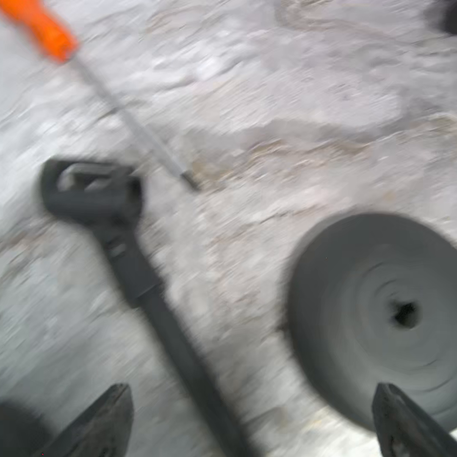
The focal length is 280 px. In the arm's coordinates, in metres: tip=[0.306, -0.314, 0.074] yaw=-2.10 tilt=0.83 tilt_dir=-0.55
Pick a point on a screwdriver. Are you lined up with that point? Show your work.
Screwdriver: pixel (55, 39)
Where the gripper would land if lowered straight down: (252, 383)
Offset right in the image: about -0.141 m
Offset up in the image: about 0.212 m
Image right, in the arm's axes = (cos(yaw), sin(yaw)) = (cos(-2.10), sin(-2.10)) = (-0.505, -0.863)
Image up, in the arm's axes = (-sin(yaw), cos(yaw)) = (0.863, -0.505)
Move = offset right * image right + offset up * image up = -0.141 * (-0.505, -0.863) + 0.212 * (0.863, -0.505) = (0.254, 0.015) m
Target = tip + move = (0.306, -0.314) + (0.254, 0.015) = (0.560, -0.299) m
Distance to move = sqrt(0.254^2 + 0.015^2) = 0.254 m
Lined up (within 0.02 m)? 0.254 >= 0.02, so no
